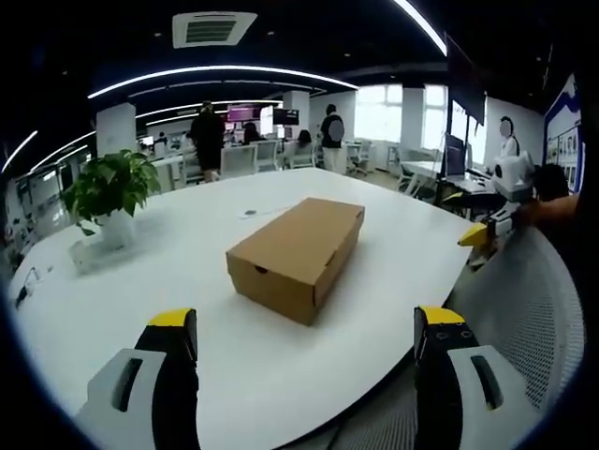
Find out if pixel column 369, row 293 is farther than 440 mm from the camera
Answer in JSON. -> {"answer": false}
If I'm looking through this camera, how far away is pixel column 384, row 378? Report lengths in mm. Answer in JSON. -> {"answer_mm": 189}
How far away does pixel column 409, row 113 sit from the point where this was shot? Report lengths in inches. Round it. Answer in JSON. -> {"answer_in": 162}
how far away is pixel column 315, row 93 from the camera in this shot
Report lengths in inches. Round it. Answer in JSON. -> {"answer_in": 243}
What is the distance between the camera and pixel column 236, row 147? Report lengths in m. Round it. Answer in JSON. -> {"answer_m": 2.01}
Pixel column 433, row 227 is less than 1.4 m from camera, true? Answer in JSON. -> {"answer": true}
